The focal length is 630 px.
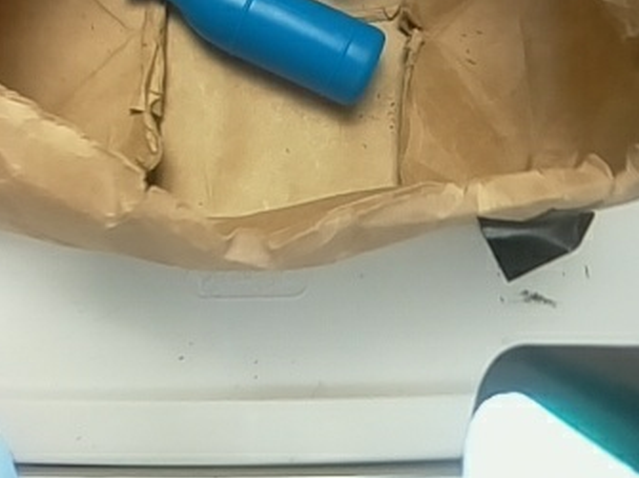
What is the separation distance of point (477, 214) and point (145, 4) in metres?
0.19

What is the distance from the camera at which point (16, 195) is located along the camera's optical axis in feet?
0.45

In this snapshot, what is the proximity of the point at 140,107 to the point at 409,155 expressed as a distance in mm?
111

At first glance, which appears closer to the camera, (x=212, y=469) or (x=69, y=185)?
(x=69, y=185)

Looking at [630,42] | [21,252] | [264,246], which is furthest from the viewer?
[21,252]

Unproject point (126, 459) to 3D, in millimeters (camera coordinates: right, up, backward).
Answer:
(-77, -90, -251)

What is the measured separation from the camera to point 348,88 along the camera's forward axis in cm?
24.6

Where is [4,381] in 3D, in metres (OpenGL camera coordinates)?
(-0.128, -0.060, -0.246)

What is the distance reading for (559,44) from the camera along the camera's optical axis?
10.55 inches

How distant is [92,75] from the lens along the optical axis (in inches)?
9.93

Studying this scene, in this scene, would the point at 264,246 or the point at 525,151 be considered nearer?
the point at 264,246

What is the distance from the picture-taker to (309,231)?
12.6 centimetres

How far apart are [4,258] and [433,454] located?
19.3 centimetres

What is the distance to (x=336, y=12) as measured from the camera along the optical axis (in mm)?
246

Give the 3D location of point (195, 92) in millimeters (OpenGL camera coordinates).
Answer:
(-51, 62, -260)

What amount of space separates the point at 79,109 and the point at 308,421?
0.524 feet

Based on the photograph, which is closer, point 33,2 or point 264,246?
point 264,246

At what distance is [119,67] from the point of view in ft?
0.83

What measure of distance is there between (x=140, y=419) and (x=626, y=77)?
0.21 metres

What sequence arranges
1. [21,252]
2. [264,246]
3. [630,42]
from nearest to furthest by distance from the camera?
1. [264,246]
2. [630,42]
3. [21,252]

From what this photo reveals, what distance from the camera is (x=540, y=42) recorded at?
27.3 cm

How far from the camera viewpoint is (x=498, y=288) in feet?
0.90

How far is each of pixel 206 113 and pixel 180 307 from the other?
0.270 ft
